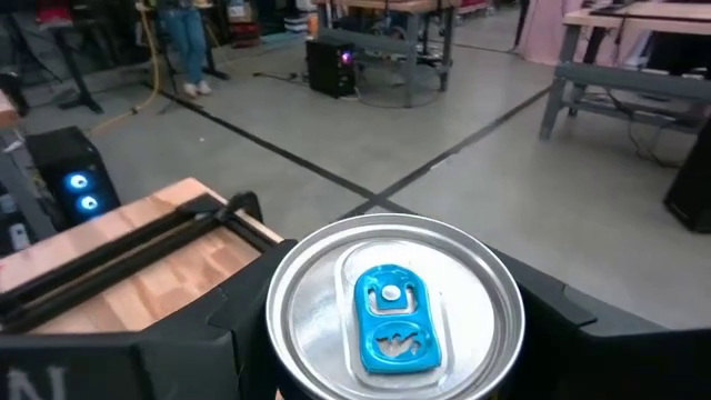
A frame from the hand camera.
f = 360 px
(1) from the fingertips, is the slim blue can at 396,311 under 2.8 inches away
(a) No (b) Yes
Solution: (b)
